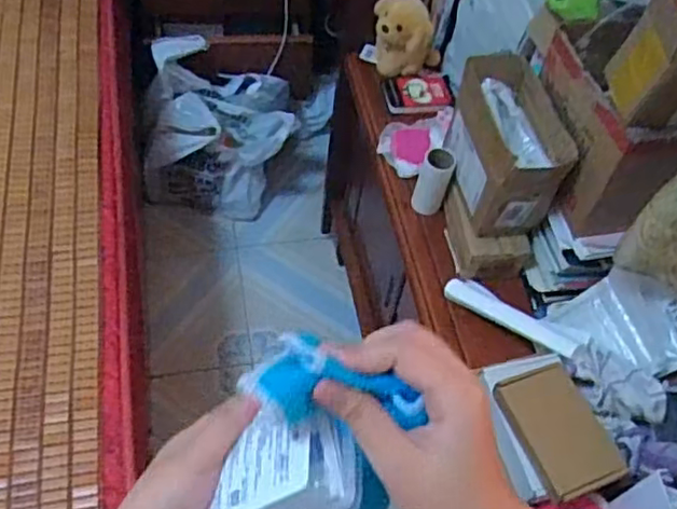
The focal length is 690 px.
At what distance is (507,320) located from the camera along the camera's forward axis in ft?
2.96

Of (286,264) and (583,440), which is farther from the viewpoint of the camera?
(286,264)

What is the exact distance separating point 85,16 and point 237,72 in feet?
1.55

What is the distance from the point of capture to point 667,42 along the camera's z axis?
66.2cm

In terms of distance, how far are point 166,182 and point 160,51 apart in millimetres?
303

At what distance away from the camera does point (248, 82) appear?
1646 mm

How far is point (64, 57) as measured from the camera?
1.26m

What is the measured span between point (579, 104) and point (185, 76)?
104.5cm

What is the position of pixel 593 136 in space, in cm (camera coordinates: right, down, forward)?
(29.8, -13.8, 80.6)

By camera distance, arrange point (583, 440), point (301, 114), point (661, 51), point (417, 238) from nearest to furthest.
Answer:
point (661, 51) → point (583, 440) → point (417, 238) → point (301, 114)

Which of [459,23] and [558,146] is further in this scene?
[459,23]

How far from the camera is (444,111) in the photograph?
1114 mm

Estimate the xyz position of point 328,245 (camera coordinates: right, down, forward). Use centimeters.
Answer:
(-2.5, -2.3, 171.6)

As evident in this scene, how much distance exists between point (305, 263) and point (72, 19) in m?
0.74

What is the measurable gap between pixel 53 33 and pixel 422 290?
865mm

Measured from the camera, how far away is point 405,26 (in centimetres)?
111.8

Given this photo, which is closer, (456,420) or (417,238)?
(456,420)

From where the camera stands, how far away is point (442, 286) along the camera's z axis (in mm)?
969

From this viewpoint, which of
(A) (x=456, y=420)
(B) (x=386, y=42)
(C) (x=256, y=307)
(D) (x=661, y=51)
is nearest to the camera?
(A) (x=456, y=420)

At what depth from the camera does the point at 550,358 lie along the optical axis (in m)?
0.83

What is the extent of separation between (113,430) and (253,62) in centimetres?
112.1

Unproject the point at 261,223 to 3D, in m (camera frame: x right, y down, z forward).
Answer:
(-0.195, -0.078, 1.746)

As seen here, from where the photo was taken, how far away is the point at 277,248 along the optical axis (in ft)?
5.62
